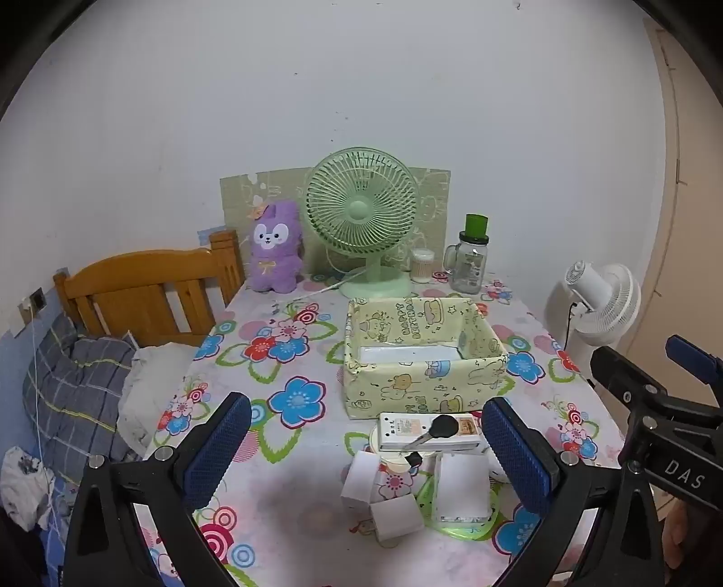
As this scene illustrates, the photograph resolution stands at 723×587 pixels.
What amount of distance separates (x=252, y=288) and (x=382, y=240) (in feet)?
1.181

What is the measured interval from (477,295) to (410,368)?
0.427 meters

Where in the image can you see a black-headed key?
[441,428]

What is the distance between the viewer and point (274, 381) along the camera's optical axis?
404 mm

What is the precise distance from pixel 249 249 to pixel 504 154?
0.745 m

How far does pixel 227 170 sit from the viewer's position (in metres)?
0.580

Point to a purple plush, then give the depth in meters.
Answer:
[274,246], 0.605 meters

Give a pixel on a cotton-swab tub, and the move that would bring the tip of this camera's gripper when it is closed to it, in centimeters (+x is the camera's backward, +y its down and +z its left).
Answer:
[423, 265], offset (-54.0, -15.8, -14.6)

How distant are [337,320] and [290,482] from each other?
334mm

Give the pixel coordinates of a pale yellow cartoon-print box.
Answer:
(425, 357)

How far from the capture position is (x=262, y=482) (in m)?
0.262

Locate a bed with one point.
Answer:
[72,375]

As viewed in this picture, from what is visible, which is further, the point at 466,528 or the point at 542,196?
the point at 542,196

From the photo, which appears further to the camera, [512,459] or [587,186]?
[587,186]

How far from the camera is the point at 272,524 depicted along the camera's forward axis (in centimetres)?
21.9

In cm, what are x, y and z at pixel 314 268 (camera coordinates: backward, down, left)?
(-74.1, -12.7, 13.5)

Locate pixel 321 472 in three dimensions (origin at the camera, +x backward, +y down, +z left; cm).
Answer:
(-28.1, 18.0, 4.9)

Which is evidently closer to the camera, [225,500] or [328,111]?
[225,500]

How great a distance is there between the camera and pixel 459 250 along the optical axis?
61.2cm

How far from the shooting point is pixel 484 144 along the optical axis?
57.9cm

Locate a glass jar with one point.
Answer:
(470,262)

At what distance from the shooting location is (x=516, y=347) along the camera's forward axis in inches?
18.35

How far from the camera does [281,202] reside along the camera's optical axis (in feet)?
2.057
